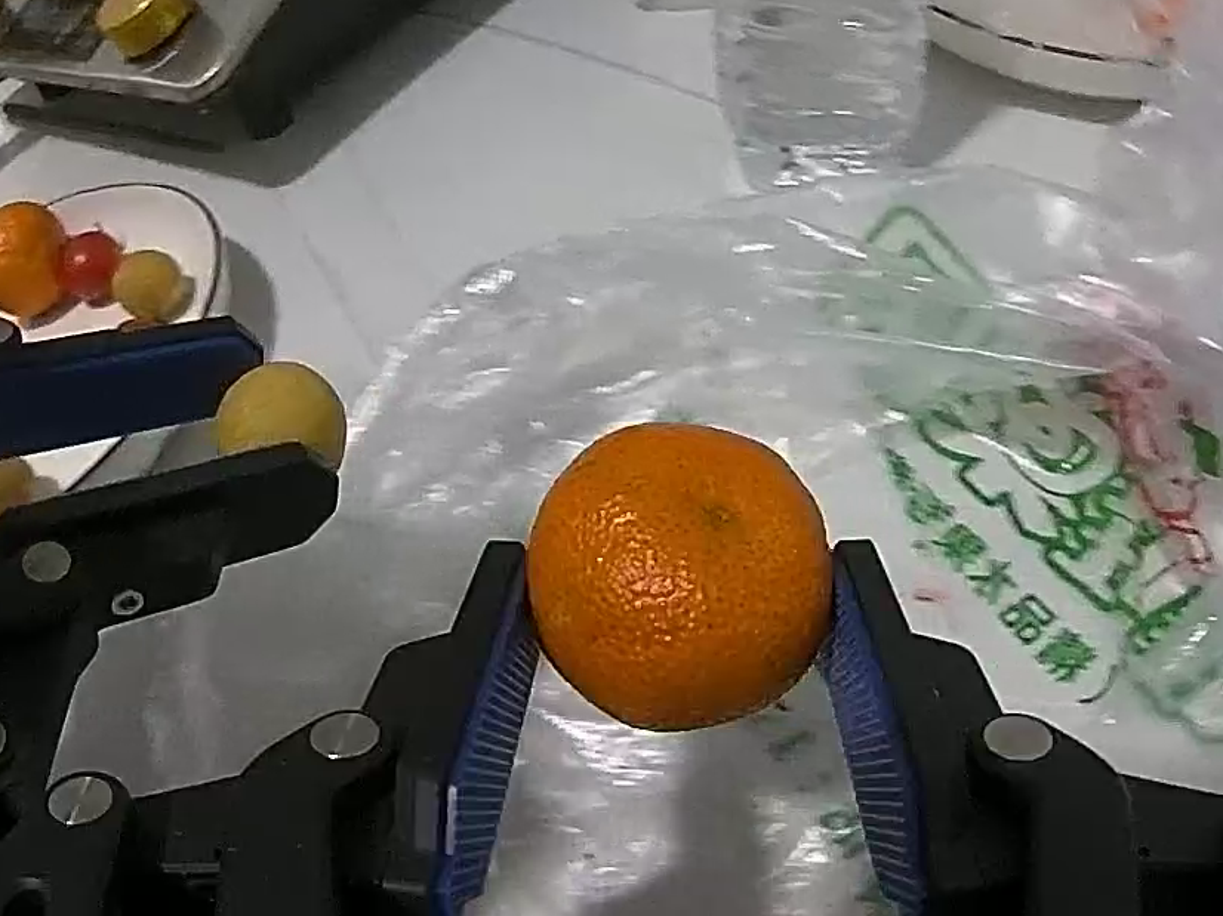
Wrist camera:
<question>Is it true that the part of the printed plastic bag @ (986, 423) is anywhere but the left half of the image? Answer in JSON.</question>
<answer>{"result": "yes"}</answer>
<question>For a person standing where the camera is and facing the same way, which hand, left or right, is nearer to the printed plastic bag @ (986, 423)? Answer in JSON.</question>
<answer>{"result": "right"}</answer>
